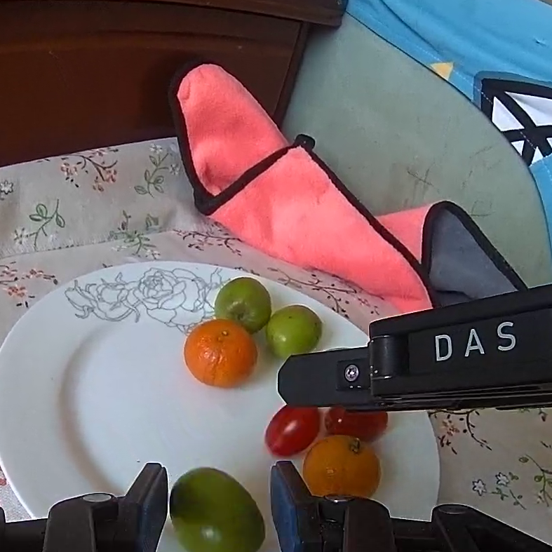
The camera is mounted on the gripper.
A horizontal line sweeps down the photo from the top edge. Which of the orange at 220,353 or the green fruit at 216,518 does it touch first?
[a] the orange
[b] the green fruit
[a]
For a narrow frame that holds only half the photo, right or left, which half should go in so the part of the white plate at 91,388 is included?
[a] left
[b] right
[a]
